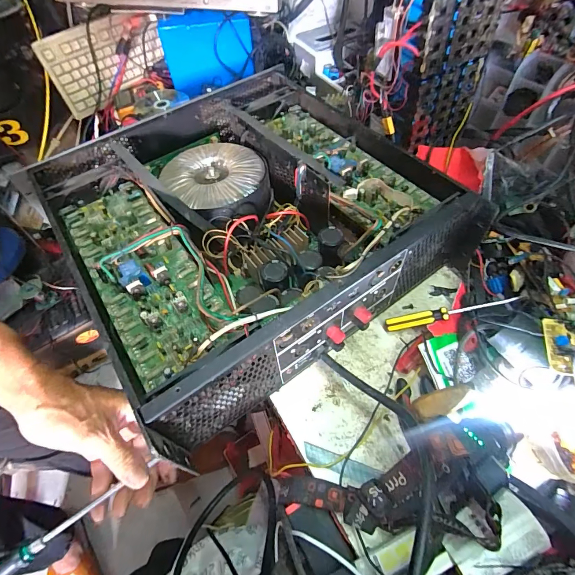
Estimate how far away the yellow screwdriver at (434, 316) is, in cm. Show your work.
Edge pixels: (384, 324), (519, 300)
Physical size across the line of sight ≈ 17.5 cm
Apparent size = √((519 − 384)² + (324 − 300)²) = 137 px
Focal length ≈ 350 px
Depth = focal length × physical size / apparent size = 350 × 17.5 / 137 = 44.7 cm
